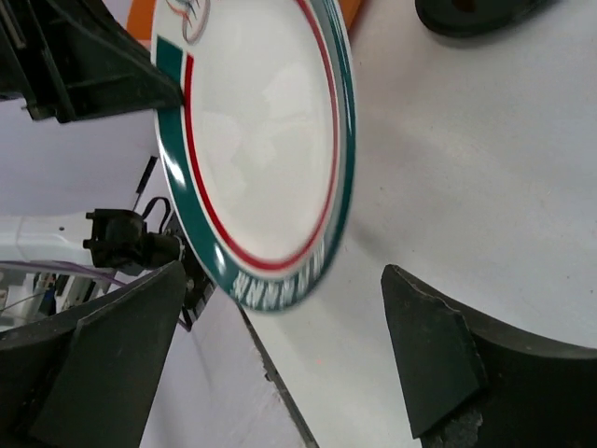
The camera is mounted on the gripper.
camera depth of the spot at 199,419 (cm) ... 49
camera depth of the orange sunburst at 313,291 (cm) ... Orange sunburst not found
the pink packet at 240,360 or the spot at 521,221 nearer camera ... No pink packet in this image
viewer distance to the plate at 261,140 (cm) ... 21
